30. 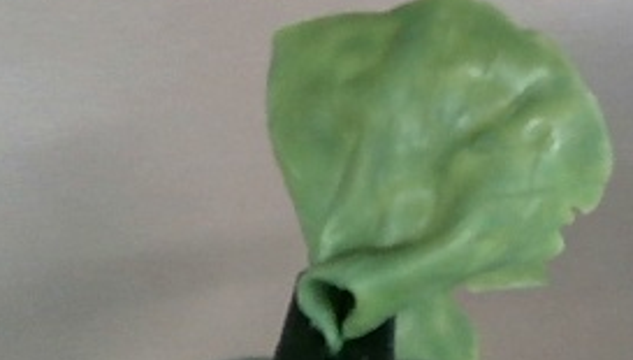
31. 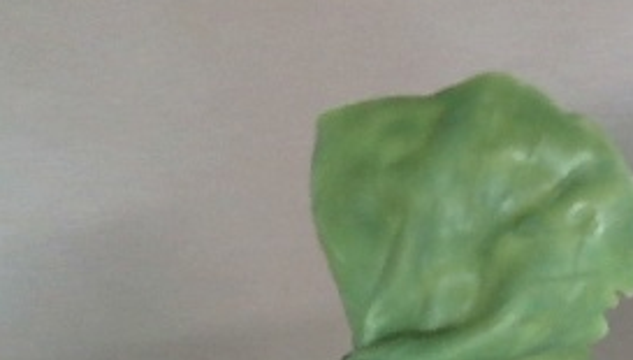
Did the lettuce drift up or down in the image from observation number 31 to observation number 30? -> Up
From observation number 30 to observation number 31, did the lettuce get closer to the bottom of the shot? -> Yes
